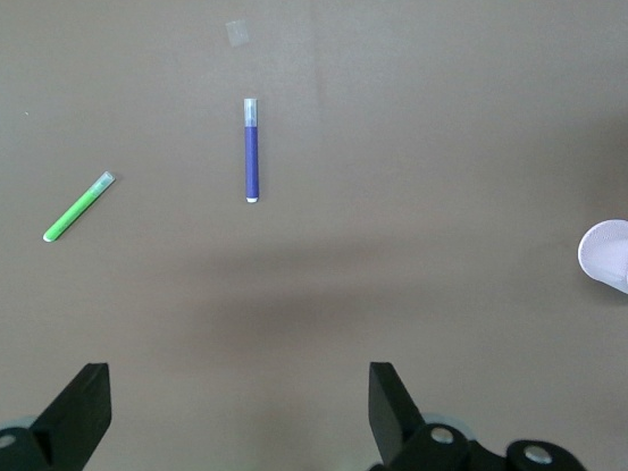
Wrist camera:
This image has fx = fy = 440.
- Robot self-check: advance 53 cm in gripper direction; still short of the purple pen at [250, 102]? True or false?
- False
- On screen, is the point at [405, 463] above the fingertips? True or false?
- False
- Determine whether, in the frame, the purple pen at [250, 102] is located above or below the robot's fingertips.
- Above
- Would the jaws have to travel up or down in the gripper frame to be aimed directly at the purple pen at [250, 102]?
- Up
